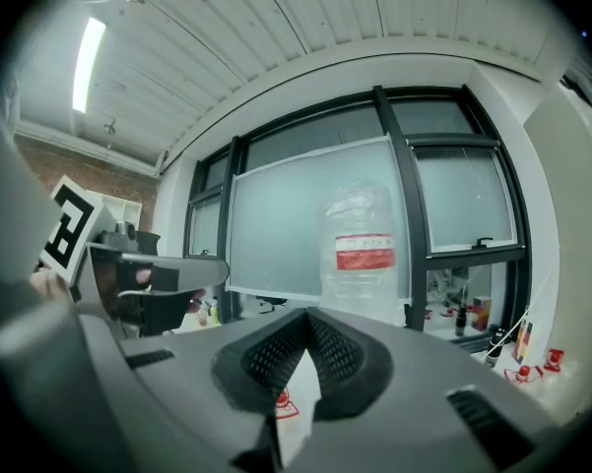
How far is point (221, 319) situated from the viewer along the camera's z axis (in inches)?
52.43

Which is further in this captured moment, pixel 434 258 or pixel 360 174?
pixel 360 174

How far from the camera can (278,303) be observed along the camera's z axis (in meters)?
1.32

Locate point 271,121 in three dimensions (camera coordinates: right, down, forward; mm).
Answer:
(-292, -1301, 1429)

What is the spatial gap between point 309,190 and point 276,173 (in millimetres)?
405

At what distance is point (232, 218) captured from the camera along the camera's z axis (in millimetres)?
1509

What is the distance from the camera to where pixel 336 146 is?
3.540 ft

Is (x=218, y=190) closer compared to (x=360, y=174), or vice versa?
(x=360, y=174)

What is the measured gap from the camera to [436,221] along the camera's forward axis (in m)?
0.71

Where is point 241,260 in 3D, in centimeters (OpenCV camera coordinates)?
(-52.3, 22.7, 138.7)

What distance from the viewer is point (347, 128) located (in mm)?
1127

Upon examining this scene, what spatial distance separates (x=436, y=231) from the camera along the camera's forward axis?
704mm

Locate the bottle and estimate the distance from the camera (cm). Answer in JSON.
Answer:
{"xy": [363, 256], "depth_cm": 37.1}

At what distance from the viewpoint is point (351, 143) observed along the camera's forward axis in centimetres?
102.4

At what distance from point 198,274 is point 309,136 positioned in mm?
1583

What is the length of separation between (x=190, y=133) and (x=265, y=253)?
82.60 inches

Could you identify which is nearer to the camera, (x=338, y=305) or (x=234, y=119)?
(x=338, y=305)

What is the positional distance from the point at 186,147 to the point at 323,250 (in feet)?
8.46
